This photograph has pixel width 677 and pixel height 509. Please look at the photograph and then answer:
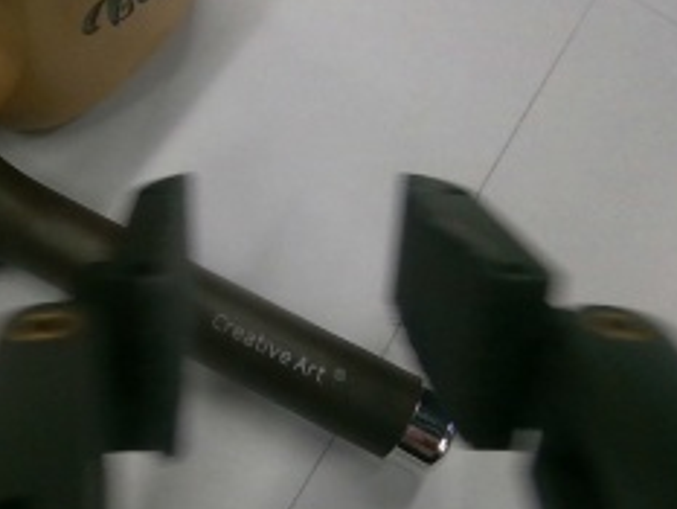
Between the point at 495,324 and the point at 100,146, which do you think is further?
the point at 100,146

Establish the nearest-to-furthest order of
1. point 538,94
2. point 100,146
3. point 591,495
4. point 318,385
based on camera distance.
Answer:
point 591,495 → point 318,385 → point 100,146 → point 538,94

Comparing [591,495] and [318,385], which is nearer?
[591,495]

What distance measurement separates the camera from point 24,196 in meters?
0.13

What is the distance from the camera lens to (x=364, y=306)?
0.505 ft

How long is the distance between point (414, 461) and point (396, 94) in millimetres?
97

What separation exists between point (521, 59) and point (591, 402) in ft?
0.46

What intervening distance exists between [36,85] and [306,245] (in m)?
0.07

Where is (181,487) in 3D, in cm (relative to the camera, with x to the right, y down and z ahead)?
(-3.4, 5.0, 13.0)

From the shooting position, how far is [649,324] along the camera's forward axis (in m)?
0.09

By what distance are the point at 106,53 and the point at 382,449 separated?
102 mm

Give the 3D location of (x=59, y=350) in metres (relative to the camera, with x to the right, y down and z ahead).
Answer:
(-0.033, 0.011, 0.071)

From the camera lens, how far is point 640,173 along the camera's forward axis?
0.19 meters

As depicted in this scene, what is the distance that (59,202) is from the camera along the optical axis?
132mm

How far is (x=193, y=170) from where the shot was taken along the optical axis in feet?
0.51

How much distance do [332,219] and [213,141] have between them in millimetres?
36

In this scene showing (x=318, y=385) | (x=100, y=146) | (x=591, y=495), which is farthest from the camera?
(x=100, y=146)

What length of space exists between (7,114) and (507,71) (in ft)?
0.44

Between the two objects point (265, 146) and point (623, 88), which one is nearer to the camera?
point (265, 146)

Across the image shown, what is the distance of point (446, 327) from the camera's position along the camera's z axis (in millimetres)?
97

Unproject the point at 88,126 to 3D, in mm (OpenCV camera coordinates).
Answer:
(-62, -32, 151)

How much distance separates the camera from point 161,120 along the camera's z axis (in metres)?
0.16

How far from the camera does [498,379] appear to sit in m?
0.09
